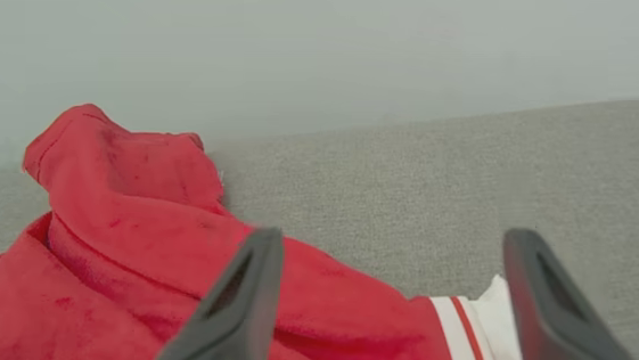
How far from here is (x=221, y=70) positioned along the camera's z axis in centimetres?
64.3

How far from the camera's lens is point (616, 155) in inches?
14.15

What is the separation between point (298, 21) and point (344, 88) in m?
0.088

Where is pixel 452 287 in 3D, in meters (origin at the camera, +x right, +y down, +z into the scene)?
(0.070, 0.056, 0.281)

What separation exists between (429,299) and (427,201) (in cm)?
10.3

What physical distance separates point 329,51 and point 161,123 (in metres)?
0.220

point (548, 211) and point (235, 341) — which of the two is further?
point (548, 211)

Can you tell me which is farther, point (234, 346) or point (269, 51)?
point (269, 51)

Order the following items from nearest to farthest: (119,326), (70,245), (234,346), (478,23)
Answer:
(234,346) < (119,326) < (70,245) < (478,23)

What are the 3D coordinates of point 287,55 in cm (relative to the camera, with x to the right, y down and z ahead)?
(-3.3, -13.6, 62.6)

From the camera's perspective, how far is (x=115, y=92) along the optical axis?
0.672 m

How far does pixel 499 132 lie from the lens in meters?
0.420

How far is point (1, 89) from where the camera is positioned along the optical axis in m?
0.685

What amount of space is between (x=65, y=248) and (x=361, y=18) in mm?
388

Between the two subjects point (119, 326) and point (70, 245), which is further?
point (70, 245)

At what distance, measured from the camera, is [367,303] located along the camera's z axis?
25.3 centimetres

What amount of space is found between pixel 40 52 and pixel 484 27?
1.595 ft

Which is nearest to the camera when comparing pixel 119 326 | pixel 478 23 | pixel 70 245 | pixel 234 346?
pixel 234 346

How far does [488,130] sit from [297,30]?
26.6 cm

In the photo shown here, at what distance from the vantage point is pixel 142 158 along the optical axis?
38.4cm

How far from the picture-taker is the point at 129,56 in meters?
0.647

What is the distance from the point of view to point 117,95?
67.3 centimetres

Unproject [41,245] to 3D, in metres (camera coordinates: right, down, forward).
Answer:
(-0.156, 0.037, 0.331)
